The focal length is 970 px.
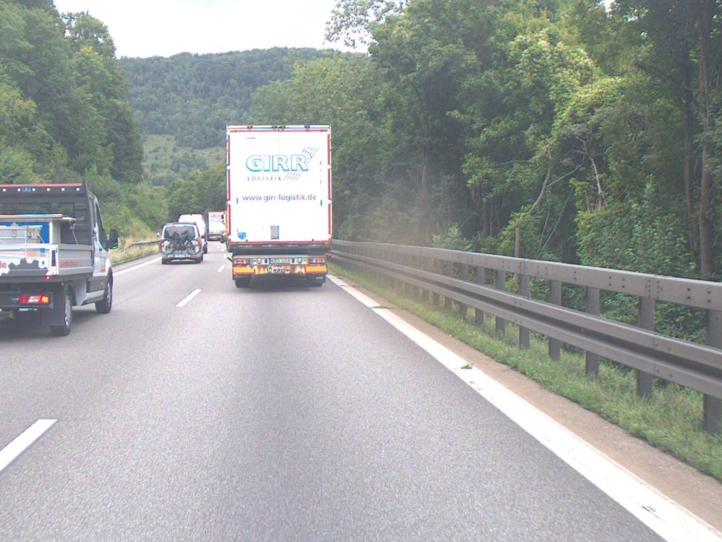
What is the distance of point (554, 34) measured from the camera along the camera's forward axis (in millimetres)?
30630

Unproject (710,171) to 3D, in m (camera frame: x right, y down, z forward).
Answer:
(6.44, -1.76, 18.37)

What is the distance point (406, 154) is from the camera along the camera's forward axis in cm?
5121

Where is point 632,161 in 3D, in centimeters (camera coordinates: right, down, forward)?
(629, -244, 2292)

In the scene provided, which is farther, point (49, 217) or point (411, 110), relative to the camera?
point (411, 110)

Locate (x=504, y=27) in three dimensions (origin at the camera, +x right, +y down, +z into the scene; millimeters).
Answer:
(5055, -8167, 34336)

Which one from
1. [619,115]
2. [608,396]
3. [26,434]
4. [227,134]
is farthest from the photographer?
[619,115]

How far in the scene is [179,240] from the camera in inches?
1766

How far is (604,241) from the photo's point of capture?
76.0 ft

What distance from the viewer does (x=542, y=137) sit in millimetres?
30128

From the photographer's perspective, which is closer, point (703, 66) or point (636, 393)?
point (636, 393)

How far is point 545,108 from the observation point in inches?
1217

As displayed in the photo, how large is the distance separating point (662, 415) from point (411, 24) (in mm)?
33249

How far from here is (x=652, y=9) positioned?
18.6m

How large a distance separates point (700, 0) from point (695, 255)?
4.87m

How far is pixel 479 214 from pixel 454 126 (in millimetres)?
4052

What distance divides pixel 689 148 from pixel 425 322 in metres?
7.55

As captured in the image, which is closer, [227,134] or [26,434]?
[26,434]

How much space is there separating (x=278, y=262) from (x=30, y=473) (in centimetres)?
1719

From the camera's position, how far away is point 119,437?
7.28 m

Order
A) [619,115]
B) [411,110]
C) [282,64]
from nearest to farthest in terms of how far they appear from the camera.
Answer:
1. [619,115]
2. [411,110]
3. [282,64]

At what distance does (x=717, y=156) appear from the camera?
18.5 metres

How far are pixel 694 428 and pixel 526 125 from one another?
2495 cm
